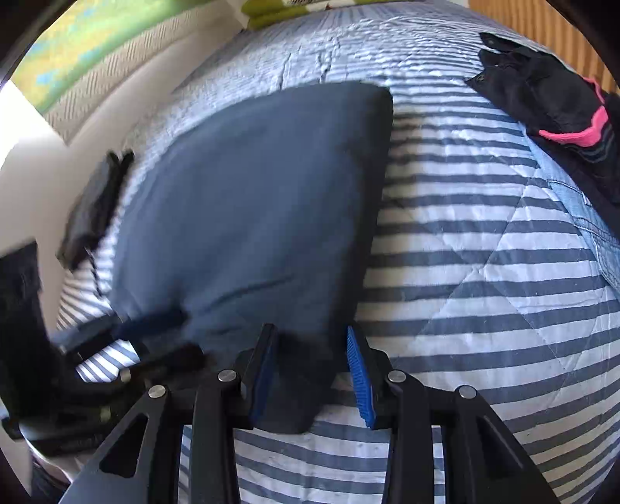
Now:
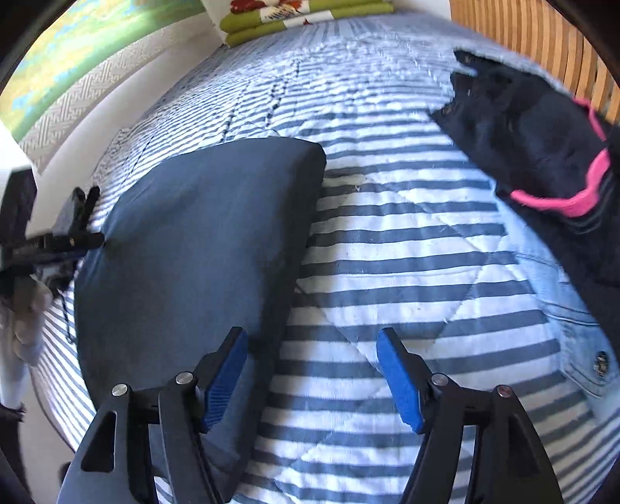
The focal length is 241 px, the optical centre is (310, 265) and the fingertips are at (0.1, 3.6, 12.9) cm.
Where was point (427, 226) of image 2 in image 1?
[479, 155]
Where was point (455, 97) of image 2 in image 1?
[485, 69]
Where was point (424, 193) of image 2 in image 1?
[472, 133]
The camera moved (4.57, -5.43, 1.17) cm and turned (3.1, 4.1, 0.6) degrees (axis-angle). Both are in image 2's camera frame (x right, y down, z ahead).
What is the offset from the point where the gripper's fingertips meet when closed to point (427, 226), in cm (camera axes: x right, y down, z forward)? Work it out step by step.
Match in image 1: (479, 155)
Lens distortion: too large to triangulate
Depth by eye: about 13.9 cm
Right of the camera: about 7.5 cm
Down from the camera: about -2.5 cm
From the fingertips = (right, down, depth) - fingertips = (7.5, -2.5, 13.9) - (0.1, 3.6, 12.9) = (7.4, -6.1, 1.0) cm
If I closed now, would that point be between the fingertips? no
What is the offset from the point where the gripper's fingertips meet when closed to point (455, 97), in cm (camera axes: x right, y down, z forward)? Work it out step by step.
Match in image 1: (485, 69)
Lens distortion: too large to triangulate
Depth by eye: about 15.6 cm
Right of the camera: about 13.9 cm
Down from the camera: about -16.1 cm
From the fingertips = (right, down, depth) - fingertips = (13.9, -16.1, 15.6) - (0.1, 3.6, 12.9) = (13.8, -19.7, 2.7) cm
If I closed now, would that point be between the fingertips? no
